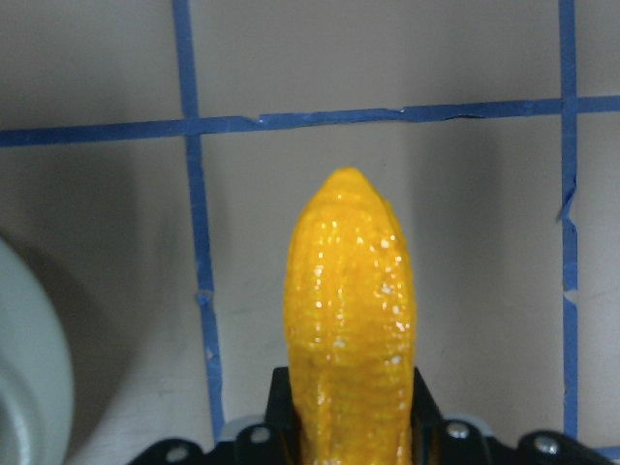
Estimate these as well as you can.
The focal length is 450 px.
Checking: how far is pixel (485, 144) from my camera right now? 28.0 centimetres
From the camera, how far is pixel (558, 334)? 29.5 centimetres
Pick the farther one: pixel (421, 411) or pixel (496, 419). pixel (496, 419)
